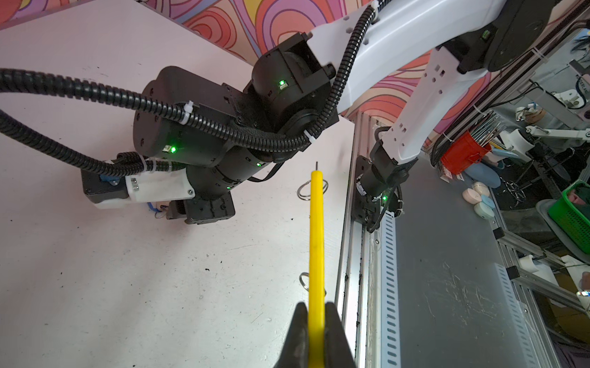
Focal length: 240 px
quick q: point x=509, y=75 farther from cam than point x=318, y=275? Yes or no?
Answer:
Yes.
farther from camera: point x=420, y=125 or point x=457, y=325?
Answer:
Point x=457, y=325.
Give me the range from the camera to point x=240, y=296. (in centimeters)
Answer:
35.6 centimeters.
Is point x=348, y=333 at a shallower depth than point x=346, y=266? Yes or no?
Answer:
Yes.
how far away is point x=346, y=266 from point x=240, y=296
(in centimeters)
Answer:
20.3 centimeters.
